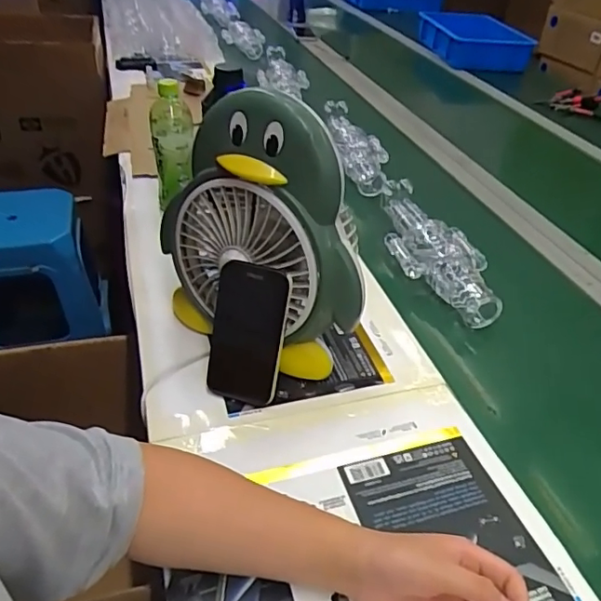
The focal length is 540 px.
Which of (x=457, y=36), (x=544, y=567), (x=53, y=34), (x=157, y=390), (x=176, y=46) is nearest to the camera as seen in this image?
(x=544, y=567)

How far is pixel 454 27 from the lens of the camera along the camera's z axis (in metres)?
1.82

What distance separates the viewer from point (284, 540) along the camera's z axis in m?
0.41

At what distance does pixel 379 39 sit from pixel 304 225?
1.88 meters

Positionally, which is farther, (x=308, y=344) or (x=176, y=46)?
(x=176, y=46)

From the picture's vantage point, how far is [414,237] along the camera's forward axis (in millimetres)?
820

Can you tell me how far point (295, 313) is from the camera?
57.7cm

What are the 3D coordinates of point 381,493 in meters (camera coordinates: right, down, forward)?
(0.077, 0.183, 0.511)

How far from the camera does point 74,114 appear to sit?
147.7cm

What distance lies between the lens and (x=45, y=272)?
132.7 centimetres

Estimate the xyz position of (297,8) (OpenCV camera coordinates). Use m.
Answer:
(-0.013, -1.137, 2.108)

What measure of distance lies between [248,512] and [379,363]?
0.918 ft

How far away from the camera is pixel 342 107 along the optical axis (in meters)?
1.21

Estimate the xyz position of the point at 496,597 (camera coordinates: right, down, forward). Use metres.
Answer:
(0.134, 0.203, 0.369)

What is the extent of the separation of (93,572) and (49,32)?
1465mm

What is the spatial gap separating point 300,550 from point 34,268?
44.90 inches

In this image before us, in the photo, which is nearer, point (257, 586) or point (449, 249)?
point (257, 586)

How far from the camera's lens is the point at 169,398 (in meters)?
0.58

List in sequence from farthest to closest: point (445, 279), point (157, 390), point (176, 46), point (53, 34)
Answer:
point (176, 46) → point (53, 34) → point (445, 279) → point (157, 390)

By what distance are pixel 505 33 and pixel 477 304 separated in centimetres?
139.0

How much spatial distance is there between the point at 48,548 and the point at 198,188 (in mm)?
359

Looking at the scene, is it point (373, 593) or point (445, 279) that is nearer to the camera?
point (373, 593)

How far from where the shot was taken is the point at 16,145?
1.50 m
